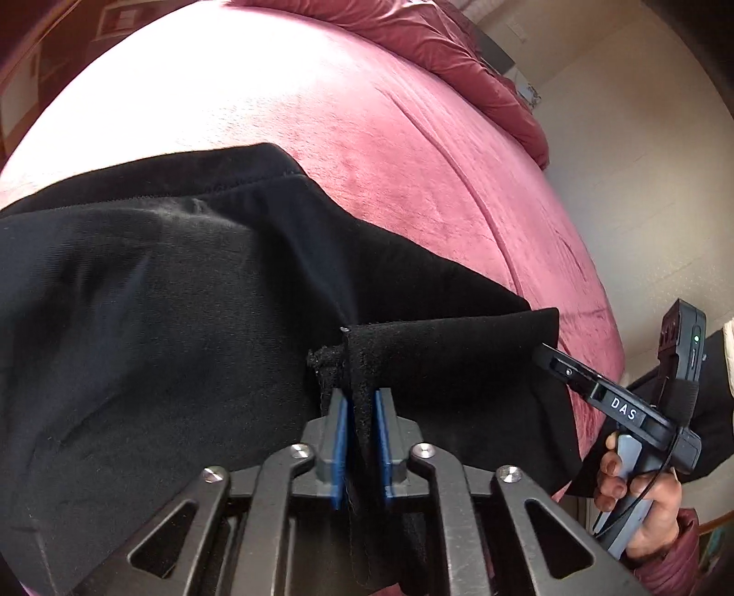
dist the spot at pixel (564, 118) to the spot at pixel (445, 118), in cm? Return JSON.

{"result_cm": 185.5}

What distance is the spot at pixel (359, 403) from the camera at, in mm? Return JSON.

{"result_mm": 124}

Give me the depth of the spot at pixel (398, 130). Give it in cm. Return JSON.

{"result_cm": 36.9}

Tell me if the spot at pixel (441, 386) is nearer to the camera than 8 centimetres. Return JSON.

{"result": false}

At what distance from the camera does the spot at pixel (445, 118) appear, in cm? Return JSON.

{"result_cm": 54.1}

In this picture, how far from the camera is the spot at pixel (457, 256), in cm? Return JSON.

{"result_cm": 31.0}

